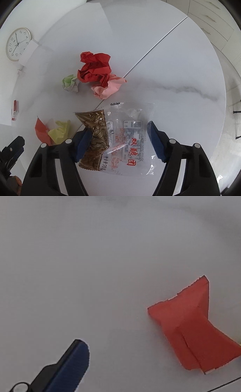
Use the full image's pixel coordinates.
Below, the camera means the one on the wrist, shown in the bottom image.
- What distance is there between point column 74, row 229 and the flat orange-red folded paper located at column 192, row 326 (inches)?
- 5.6 in.
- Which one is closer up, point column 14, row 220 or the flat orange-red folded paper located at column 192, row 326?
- The flat orange-red folded paper located at column 192, row 326.
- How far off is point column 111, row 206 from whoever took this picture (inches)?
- 8.3 in.
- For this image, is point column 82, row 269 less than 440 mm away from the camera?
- Yes.
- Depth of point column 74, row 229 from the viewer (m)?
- 0.206 m.
